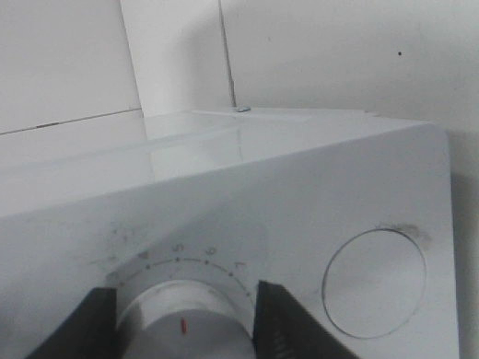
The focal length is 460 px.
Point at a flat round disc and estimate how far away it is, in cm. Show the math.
Location: (373, 283)
Edge pixels: (373, 230), (373, 338)
Size in the image = 338 - 230 = 108 px
Real size ≈ 3.5 cm
Depth = focal length * real size / size in the image = 460 * 3.5 / 108 = 14.9 cm
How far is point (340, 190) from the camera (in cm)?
13.2
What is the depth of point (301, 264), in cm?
13.4
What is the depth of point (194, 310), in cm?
11.1
